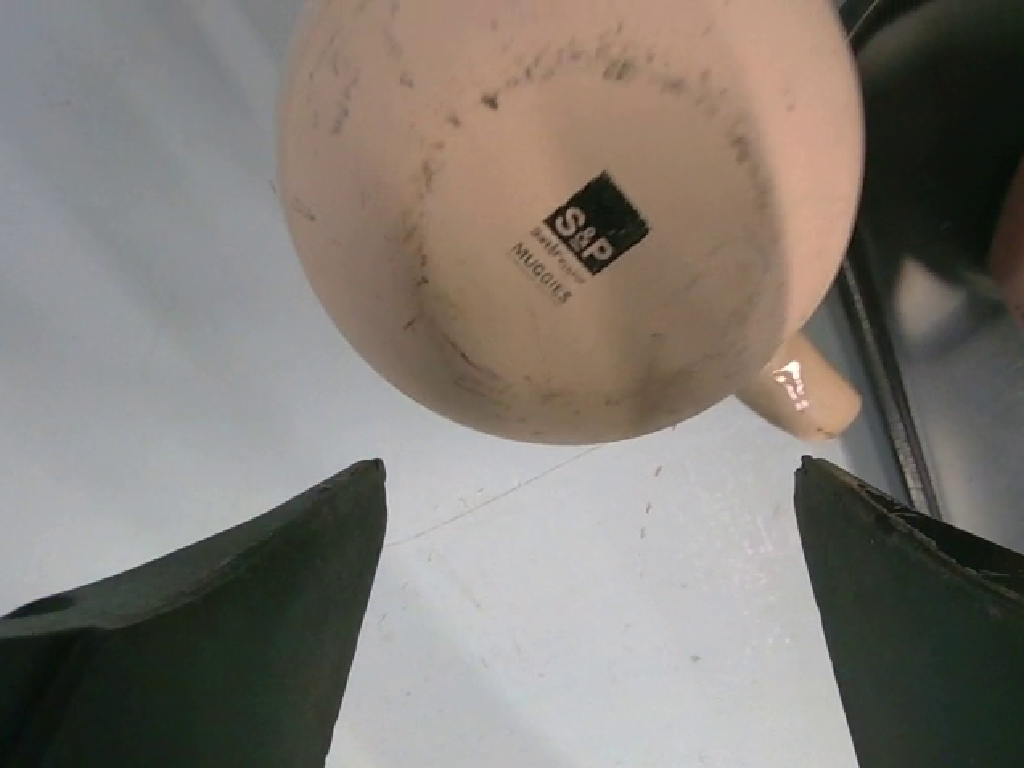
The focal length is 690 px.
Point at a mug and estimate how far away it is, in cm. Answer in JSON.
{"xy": [571, 167], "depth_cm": 8.7}
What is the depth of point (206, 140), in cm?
16.1
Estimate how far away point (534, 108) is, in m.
0.08
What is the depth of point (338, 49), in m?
0.09
